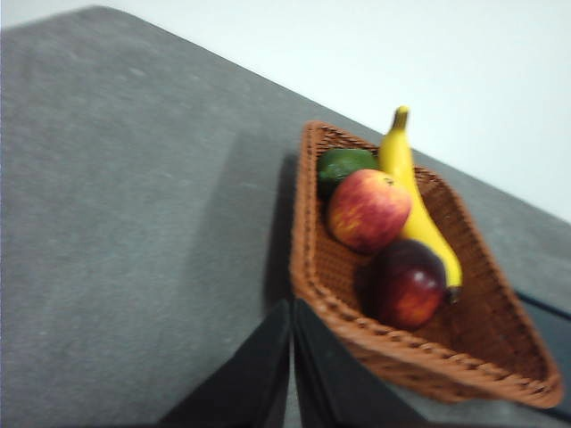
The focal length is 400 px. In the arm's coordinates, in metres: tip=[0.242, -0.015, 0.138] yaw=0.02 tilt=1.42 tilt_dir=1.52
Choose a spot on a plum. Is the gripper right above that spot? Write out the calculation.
Plum: at (406, 283)
Going straight down, the gripper lands: below the picture
Gap right in the picture ≈ 0.110 m
Gap up in the picture ≈ 0.129 m
Picture right, in the arm's axes = (cos(yaw), sin(yaw)) = (cos(0.02), sin(0.02)) = (1.000, 0.020)
Picture up, in the arm's axes = (-sin(yaw), cos(yaw)) = (-0.020, 1.000)
Move = gap right × picture right + gap up × picture up = 0.110 × (1.000, 0.020) + 0.129 × (-0.020, 1.000) = (0.107, 0.131) m
Goal = tip + move = (0.242, -0.015) + (0.107, 0.131) = (0.349, 0.116) m
Length of the move = √(0.107² + 0.131²) = 0.169 m
Lined up (within 0.02 m)? 0.169 ≥ 0.02, so no
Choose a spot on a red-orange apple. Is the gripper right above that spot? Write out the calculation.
Red-orange apple: at (368, 209)
Going straight down, the gripper lands: below the picture
Gap right in the picture ≈ 0.088 m
Gap up in the picture ≈ 0.203 m
Picture right, in the arm's axes = (cos(yaw), sin(yaw)) = (cos(0.02), sin(0.02)) = (1.000, 0.020)
Picture up, in the arm's axes = (-sin(yaw), cos(yaw)) = (-0.020, 1.000)
Move = gap right × picture right + gap up × picture up = 0.088 × (1.000, 0.020) + 0.203 × (-0.020, 1.000) = (0.084, 0.205) m
Goal = tip + move = (0.242, -0.015) + (0.084, 0.205) = (0.326, 0.190) m
Length of the move = √(0.084² + 0.205²) = 0.222 m
Lined up (within 0.02 m)? 0.222 ≥ 0.02, so no
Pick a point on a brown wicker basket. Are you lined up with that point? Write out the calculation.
Brown wicker basket: at (330, 277)
Going straight down, the gripper lands: below the picture
Gap right in the picture ≈ 0.076 m
Gap up in the picture ≈ 0.167 m
Picture right, in the arm's axes = (cos(yaw), sin(yaw)) = (cos(0.02), sin(0.02)) = (1.000, 0.020)
Picture up, in the arm's axes = (-sin(yaw), cos(yaw)) = (-0.020, 1.000)
Move = gap right × picture right + gap up × picture up = 0.076 × (1.000, 0.020) + 0.167 × (-0.020, 1.000) = (0.073, 0.169) m
Goal = tip + move = (0.242, -0.015) + (0.073, 0.169) = (0.315, 0.154) m
Length of the move = √(0.073² + 0.169²) = 0.184 m
Lined up (within 0.02 m)? 0.184 ≥ 0.02, so no
